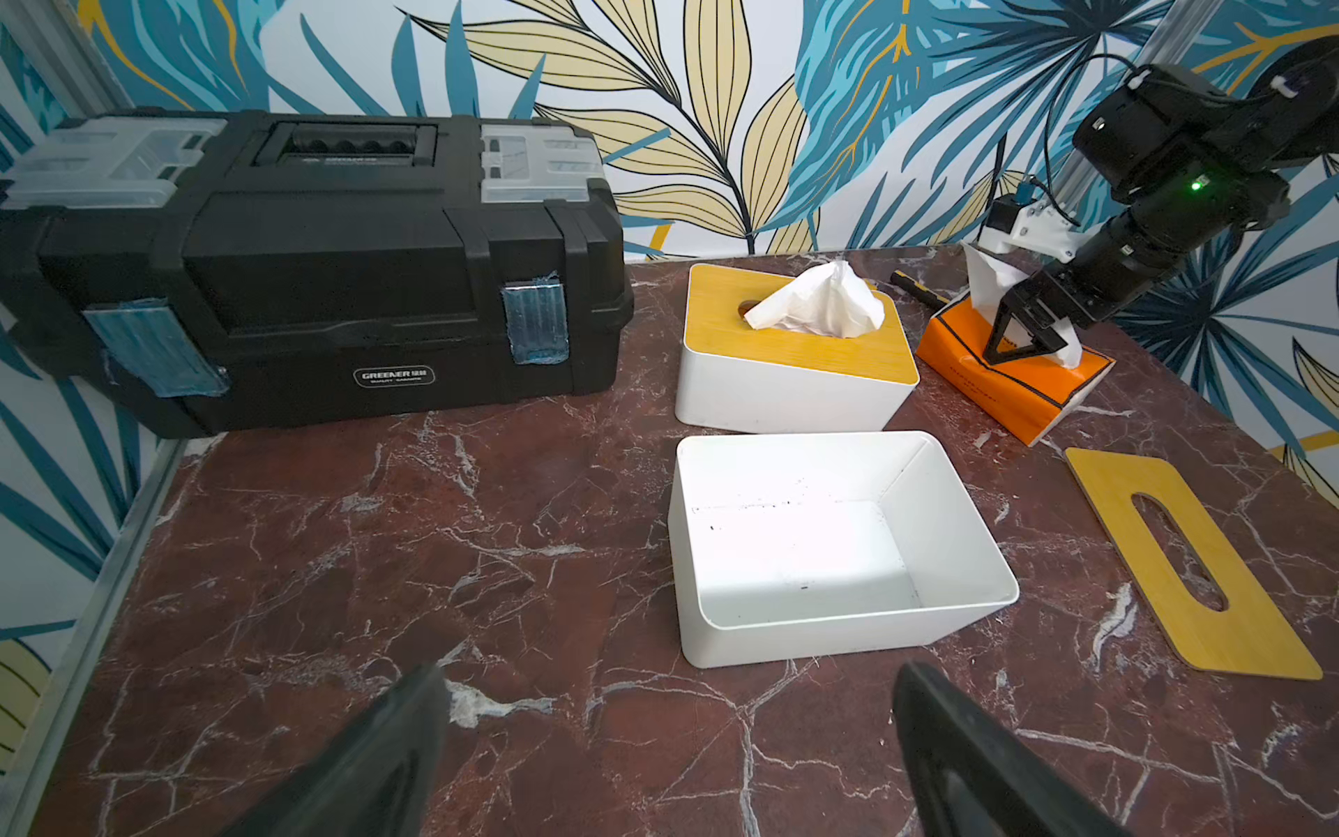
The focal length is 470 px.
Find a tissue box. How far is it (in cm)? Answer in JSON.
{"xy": [760, 381], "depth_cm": 41.9}
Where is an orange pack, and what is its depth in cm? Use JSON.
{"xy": [1029, 390], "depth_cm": 48.6}
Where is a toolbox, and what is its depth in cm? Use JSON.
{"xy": [258, 268], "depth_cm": 30.7}
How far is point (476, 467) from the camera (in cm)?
41.7
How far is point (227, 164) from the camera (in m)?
0.334
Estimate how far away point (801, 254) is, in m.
0.702
